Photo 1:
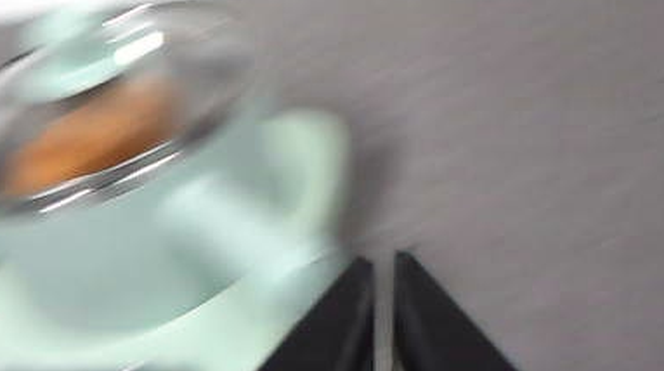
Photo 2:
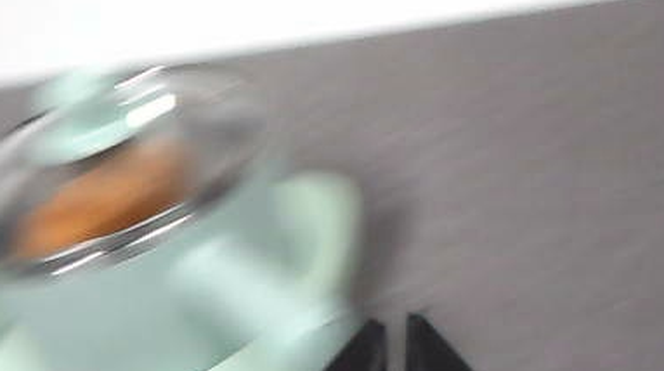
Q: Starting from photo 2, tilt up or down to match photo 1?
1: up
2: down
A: 2
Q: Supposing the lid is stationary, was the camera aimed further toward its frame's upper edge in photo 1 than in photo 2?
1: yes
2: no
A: 2
